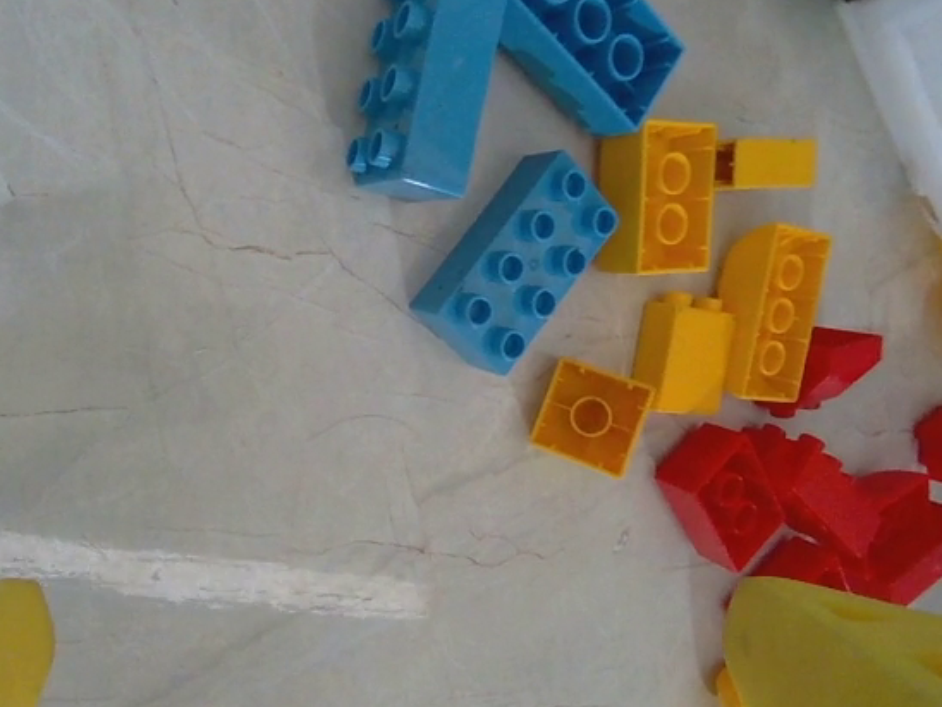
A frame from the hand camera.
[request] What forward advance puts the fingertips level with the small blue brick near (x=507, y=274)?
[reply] about 12.1 centimeters
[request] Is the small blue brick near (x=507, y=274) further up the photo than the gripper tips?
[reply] yes
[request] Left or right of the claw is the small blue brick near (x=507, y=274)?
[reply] right
